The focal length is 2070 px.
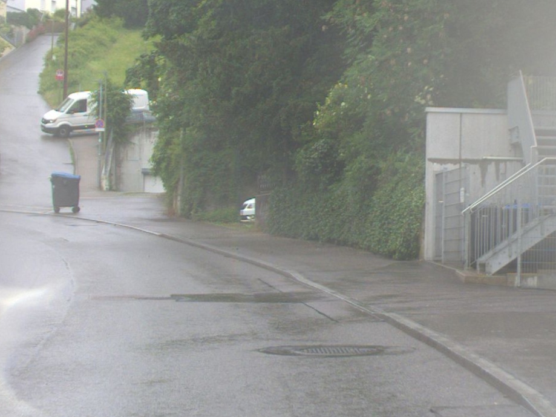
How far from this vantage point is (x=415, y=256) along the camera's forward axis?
3910 cm

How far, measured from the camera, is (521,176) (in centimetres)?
3801

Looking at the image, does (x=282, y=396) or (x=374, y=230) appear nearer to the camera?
(x=282, y=396)

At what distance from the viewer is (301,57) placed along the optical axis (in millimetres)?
50339

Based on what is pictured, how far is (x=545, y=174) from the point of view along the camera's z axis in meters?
34.5

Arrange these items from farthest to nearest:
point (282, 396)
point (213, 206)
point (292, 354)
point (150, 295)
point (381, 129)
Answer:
point (213, 206) → point (381, 129) → point (150, 295) → point (292, 354) → point (282, 396)

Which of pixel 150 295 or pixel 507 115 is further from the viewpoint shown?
pixel 507 115

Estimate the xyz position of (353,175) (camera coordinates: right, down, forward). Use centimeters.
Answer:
(173, -74, 4729)

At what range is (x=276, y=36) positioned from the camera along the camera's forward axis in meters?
49.2

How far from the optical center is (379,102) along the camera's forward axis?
146 feet

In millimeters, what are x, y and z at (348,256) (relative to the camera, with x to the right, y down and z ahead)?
(1388, 933, 40611)

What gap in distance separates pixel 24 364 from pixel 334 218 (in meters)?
30.7

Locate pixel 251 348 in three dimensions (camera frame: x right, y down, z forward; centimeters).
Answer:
(-25, 133, 1979)

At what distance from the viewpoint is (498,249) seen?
114 ft

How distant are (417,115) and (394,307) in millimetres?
17727

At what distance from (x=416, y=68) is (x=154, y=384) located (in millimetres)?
24055

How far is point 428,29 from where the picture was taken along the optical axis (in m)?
41.0

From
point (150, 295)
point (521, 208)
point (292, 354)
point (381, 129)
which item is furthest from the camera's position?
point (381, 129)

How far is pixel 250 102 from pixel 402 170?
9.42m

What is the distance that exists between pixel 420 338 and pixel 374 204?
22431mm

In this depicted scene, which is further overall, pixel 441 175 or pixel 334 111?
pixel 334 111

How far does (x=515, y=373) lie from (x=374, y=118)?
29032 millimetres

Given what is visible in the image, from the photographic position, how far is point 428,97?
130 ft
